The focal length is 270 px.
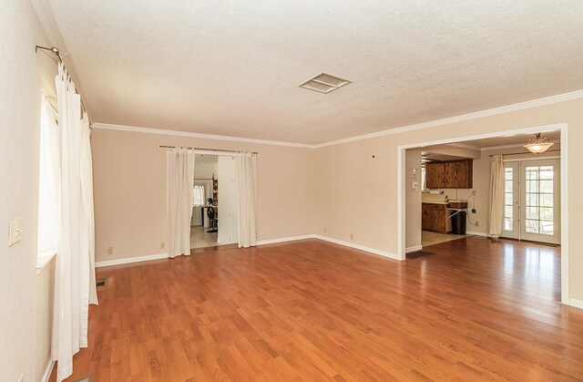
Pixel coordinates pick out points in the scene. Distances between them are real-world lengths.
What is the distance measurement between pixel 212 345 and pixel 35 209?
70.7 inches

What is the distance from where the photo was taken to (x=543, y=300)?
352 centimetres

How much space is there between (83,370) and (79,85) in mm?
2942

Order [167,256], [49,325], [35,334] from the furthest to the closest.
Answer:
1. [167,256]
2. [49,325]
3. [35,334]

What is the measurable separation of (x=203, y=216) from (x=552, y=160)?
1070cm

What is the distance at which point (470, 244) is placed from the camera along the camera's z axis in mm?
6918

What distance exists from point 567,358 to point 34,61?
4617mm

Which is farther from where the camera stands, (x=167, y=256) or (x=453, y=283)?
(x=167, y=256)

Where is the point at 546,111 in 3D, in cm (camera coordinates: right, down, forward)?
(337, -105, 361)

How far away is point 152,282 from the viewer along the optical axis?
4.21 m

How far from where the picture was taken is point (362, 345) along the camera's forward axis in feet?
8.32

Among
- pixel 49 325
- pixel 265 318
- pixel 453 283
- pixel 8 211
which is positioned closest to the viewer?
pixel 8 211

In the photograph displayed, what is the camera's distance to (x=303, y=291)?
387 centimetres

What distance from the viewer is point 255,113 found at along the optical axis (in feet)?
14.3

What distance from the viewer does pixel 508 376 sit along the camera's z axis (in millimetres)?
2109

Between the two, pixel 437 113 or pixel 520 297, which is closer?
pixel 520 297

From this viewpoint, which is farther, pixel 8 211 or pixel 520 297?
pixel 520 297

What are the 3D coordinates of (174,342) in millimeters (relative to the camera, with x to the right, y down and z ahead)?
(-1114, 1440, 2598)

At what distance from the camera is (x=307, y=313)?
126 inches

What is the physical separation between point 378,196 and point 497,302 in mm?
2877

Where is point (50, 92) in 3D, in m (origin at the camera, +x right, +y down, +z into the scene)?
(-2.01, -0.82, 2.27)

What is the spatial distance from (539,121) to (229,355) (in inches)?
186

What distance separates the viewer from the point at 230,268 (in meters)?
4.94
